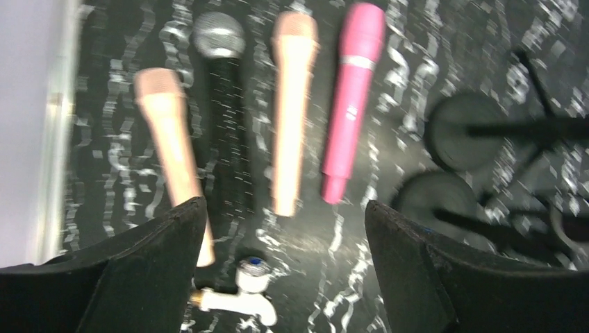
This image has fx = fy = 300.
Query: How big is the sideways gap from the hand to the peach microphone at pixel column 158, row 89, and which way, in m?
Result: 0.137 metres to the left
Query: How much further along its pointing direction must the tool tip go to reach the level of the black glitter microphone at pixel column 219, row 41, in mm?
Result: Approx. 227 millimetres
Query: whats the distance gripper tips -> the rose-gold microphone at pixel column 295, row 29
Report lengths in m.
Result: Approx. 0.248 metres
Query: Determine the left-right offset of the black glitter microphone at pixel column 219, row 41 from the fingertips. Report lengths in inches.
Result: 2.8 inches to the left
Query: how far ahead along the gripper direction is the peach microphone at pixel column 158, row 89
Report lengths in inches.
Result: Approx. 7.4 inches
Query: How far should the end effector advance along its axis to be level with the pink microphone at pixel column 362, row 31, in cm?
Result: Approx. 25.5 centimetres
